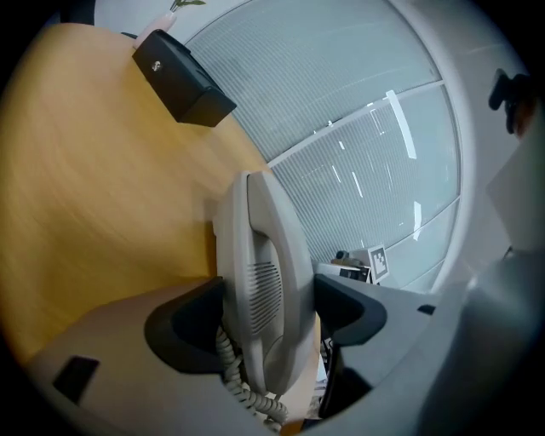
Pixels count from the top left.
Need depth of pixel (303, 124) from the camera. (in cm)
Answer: Around 60.9 centimetres.
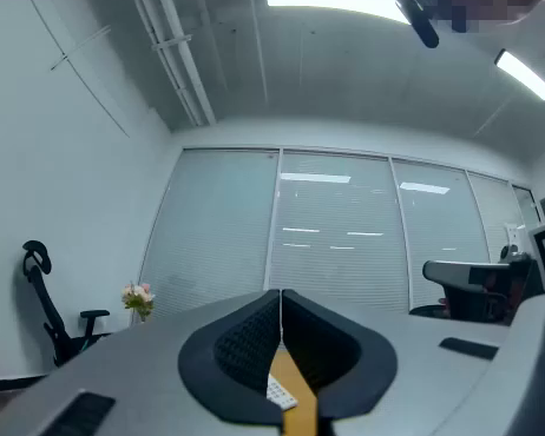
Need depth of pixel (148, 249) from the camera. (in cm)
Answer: Around 143.7 centimetres.
